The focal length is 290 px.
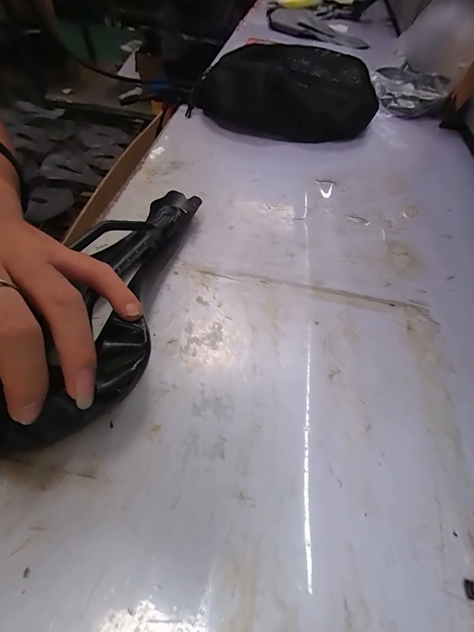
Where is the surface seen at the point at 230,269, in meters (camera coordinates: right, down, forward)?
(-0.006, -0.045, 0.283)

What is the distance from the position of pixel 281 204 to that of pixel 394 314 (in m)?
0.182

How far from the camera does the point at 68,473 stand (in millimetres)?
175

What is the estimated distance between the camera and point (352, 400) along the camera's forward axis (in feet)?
0.707

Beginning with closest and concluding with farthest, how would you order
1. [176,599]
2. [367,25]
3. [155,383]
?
[176,599], [155,383], [367,25]

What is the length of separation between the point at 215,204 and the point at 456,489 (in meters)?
0.327

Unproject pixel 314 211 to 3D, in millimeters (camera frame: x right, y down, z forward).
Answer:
(91, -123, 344)

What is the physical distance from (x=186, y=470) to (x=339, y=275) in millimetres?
218

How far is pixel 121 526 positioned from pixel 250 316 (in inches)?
6.52

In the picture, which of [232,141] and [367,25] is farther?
[367,25]

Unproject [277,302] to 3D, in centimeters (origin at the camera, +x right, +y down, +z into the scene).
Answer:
(3.6, -1.2, 26.3)

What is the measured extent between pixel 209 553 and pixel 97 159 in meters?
1.621

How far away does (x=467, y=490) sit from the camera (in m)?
0.187

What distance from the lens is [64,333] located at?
14.5 centimetres

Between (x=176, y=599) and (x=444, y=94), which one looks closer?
(x=176, y=599)

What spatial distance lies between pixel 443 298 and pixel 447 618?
9.15 inches

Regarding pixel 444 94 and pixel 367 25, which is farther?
pixel 367 25

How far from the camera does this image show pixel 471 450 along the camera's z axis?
0.660 ft

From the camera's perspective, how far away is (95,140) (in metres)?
1.469

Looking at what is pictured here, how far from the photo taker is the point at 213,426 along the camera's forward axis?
7.76 inches

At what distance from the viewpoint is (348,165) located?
1.332 feet

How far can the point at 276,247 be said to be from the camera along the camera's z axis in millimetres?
306

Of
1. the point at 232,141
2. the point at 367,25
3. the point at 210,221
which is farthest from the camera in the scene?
the point at 367,25
